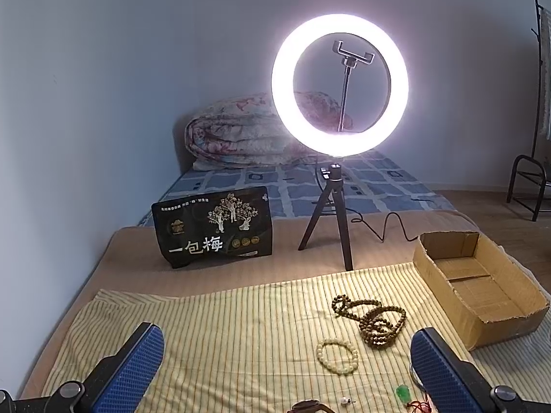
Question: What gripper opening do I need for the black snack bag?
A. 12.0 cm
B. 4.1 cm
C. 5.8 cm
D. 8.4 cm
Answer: A. 12.0 cm

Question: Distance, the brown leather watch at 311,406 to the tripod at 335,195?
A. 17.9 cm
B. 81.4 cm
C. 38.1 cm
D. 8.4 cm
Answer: C. 38.1 cm

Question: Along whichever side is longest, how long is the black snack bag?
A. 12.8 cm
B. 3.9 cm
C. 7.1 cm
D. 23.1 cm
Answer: D. 23.1 cm

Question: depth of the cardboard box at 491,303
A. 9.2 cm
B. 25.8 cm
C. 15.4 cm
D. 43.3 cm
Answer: D. 43.3 cm

